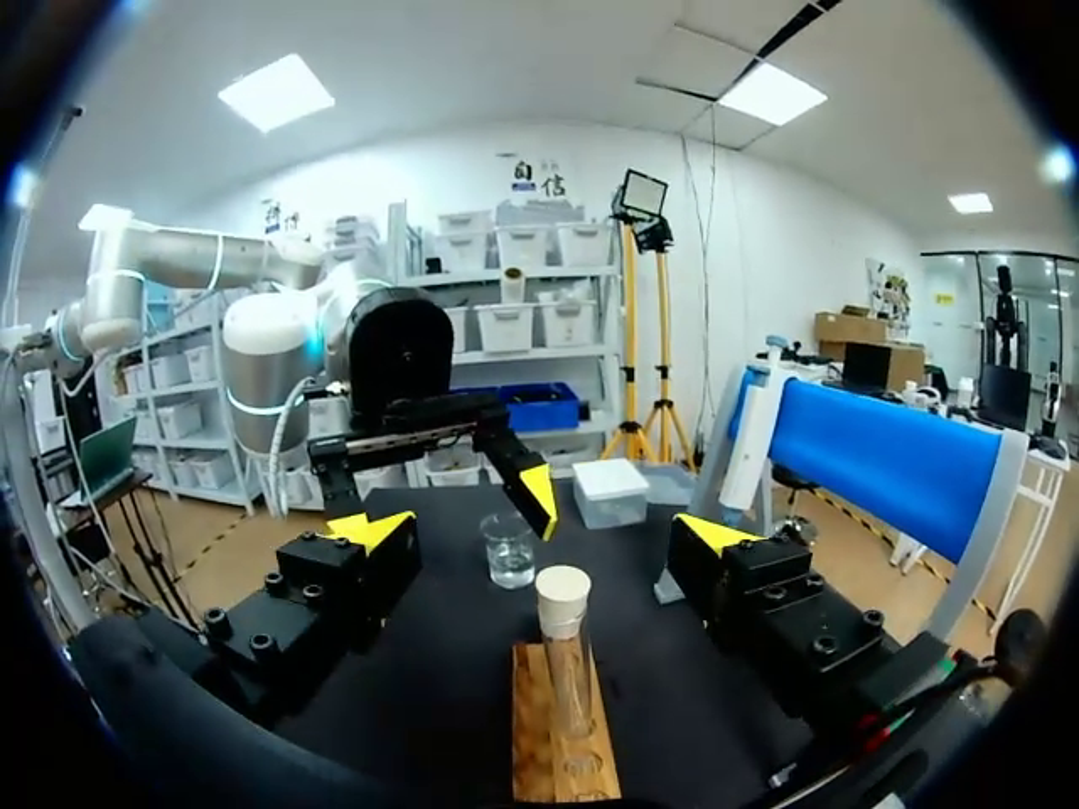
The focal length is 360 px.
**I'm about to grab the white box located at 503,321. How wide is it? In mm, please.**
approximately 248 mm

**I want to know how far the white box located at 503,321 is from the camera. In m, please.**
approximately 1.691 m

